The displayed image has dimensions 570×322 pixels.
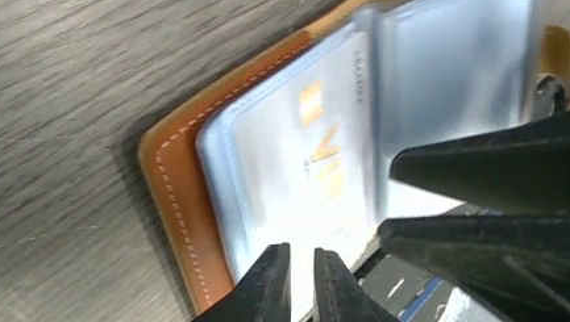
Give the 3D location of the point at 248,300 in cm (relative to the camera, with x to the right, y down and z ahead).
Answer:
(-0.7, 2.5, 10.1)

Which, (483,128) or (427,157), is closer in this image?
(427,157)

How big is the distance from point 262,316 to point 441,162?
0.104 m

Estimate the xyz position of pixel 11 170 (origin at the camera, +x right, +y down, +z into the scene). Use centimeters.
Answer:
(-5.2, 0.2, 10.9)

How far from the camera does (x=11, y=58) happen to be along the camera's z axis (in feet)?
0.335

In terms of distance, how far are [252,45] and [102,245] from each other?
0.060 metres

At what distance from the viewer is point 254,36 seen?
0.144 metres

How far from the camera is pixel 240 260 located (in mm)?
156

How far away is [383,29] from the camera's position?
165mm

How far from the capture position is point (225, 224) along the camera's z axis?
5.80 inches

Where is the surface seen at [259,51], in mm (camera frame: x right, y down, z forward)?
(-6, -28, 148)

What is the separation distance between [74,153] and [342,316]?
64 millimetres

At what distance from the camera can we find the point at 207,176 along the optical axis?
13.8cm

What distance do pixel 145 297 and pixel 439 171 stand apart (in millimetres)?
99

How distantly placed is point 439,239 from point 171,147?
81 mm

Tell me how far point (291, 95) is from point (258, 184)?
0.025 m

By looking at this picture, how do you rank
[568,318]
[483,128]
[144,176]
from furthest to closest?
[483,128] > [568,318] > [144,176]

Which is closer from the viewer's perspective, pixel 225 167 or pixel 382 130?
pixel 225 167

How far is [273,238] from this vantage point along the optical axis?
0.541 ft

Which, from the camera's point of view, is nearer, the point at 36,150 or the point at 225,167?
the point at 36,150

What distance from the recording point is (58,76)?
0.110m

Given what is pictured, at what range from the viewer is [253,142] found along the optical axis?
14.3 centimetres

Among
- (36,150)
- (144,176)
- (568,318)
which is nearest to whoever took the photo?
(36,150)
